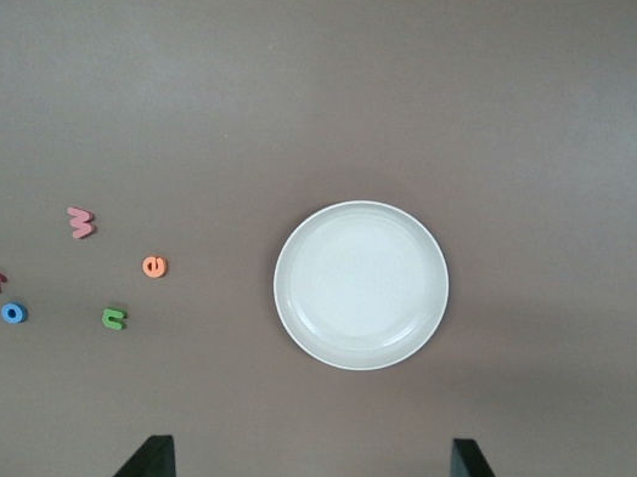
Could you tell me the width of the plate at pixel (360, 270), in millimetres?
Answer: 198 millimetres.
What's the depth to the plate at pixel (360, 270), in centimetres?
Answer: 55.0 centimetres.
